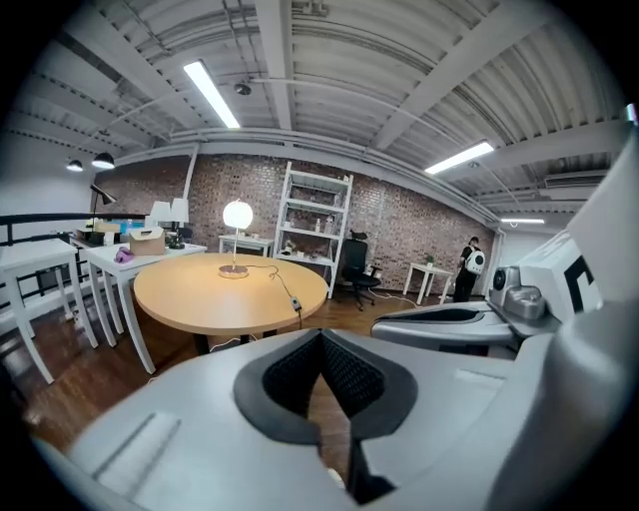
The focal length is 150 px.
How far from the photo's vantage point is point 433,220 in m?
3.035

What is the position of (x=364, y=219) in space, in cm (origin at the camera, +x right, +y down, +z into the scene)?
(90.8, -70.5, 286.5)

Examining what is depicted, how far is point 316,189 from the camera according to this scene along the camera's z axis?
2.649m

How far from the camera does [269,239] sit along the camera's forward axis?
9.073 feet

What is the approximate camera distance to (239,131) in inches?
78.33

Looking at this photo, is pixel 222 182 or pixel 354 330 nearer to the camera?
pixel 354 330

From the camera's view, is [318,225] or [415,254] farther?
[415,254]

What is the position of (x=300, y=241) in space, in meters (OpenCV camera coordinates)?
(-0.353, -0.257, 2.799)

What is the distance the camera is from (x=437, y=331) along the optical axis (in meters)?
0.078

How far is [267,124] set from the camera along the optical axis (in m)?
2.282

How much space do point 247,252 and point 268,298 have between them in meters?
2.424

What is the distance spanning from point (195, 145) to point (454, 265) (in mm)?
6822

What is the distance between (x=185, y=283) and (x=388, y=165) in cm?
320.7

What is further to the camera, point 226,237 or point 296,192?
point 296,192

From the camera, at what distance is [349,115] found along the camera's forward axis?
186.3 centimetres

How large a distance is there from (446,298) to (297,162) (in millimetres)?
4686

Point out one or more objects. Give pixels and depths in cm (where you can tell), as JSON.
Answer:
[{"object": "switch", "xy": [295, 302], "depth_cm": 51.6}, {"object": "lit lamp", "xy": [239, 215], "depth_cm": 58.6}, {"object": "person", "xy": [465, 283]}]

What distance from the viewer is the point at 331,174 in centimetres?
269.4
